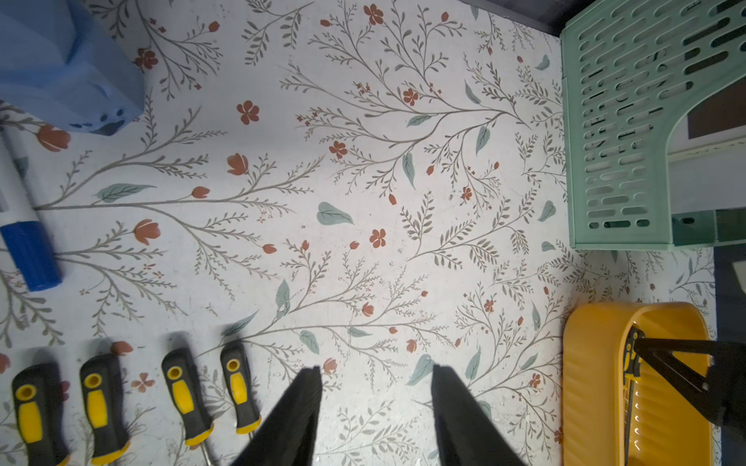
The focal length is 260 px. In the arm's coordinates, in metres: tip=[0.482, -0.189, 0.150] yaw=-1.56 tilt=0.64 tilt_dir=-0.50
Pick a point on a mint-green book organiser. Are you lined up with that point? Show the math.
Mint-green book organiser: at (651, 55)
Where the gripper would land, going straight down: (319, 310)
Error right in the picture ≈ 0.291 m
Error up in the picture ≈ 0.216 m
Picture right, in the arm's axes = (cos(yaw), sin(yaw)) = (cos(-1.56), sin(-1.56)) = (0.011, -1.000)
Picture up, in the arm's axes = (-sin(yaw), cos(yaw)) = (1.000, 0.011)
Move = error right * picture right + error up * picture up = 0.291 * (0.011, -1.000) + 0.216 * (1.000, 0.011) = (0.219, -0.289) m
New position = tip + move = (0.482, -0.189) + (0.219, -0.289) = (0.701, -0.478) m
Distance to move = sqrt(0.219^2 + (-0.289)^2) = 0.363 m
Lined up (within 0.02 m)? 0.363 >= 0.02, so no
